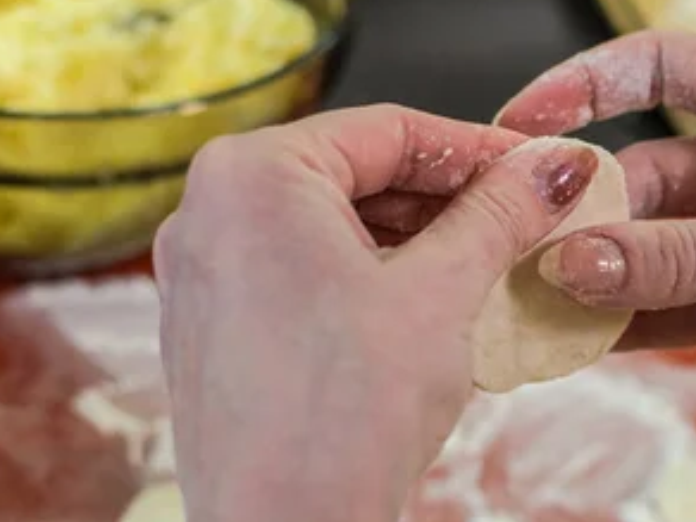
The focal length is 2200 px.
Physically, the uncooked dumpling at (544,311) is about 0.063 m in length.
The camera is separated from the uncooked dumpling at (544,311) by 0.537 m.
